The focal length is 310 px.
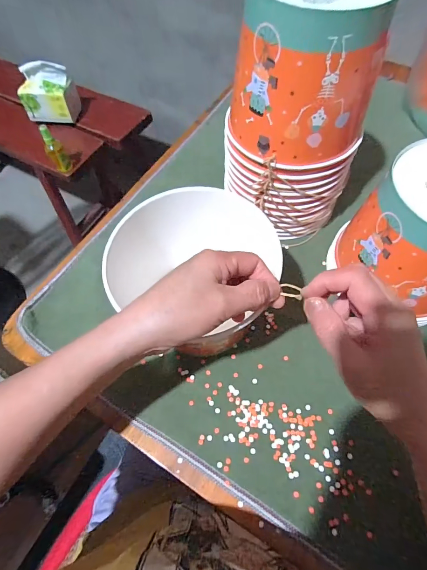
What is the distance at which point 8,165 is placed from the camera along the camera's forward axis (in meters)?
1.551

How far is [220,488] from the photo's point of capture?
0.324 metres

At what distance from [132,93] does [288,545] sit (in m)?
1.374

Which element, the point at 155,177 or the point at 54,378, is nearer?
the point at 54,378

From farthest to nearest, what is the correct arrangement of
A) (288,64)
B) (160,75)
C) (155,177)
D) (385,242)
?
(160,75)
(155,177)
(385,242)
(288,64)

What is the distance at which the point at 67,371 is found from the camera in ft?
0.714

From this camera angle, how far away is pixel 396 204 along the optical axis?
29.3 centimetres

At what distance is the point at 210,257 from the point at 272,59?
192 mm

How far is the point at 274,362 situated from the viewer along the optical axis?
37.9 cm

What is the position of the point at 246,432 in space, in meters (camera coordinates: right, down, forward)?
(0.037, 0.162, 0.345)

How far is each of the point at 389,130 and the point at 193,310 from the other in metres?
0.676

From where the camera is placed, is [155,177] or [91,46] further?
[91,46]

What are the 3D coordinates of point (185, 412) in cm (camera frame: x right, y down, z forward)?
(-3.2, 14.5, 35.7)

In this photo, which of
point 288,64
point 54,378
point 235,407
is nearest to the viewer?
point 54,378

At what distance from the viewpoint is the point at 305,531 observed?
301mm

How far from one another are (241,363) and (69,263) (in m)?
0.282

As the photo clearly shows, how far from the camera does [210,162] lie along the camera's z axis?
55.9 cm

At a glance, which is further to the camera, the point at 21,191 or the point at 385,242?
the point at 21,191

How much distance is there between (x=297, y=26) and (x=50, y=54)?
1485mm

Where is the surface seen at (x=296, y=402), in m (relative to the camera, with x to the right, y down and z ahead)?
(0.094, 0.133, 0.356)

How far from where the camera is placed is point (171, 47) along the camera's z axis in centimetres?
101.0

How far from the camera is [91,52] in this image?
3.835 ft

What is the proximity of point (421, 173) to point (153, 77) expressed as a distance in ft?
3.575
